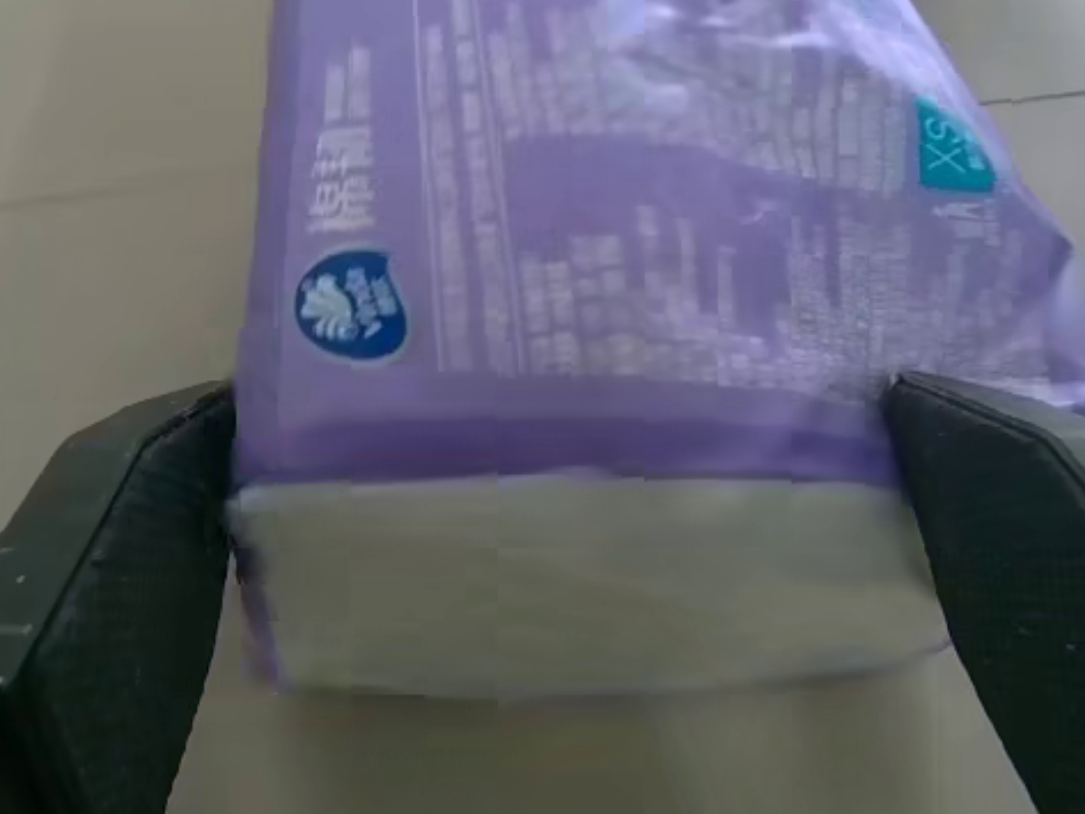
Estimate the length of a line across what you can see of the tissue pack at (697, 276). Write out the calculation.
Real size ~ 9.7 cm
Opposite edges: (253, 252), (1084, 297)
Size in the image = sqrt((1084 - 253)**2 + (297 - 252)**2) = 832 px
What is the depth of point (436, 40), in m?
0.110
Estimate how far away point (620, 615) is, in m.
0.095
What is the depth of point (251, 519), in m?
0.082
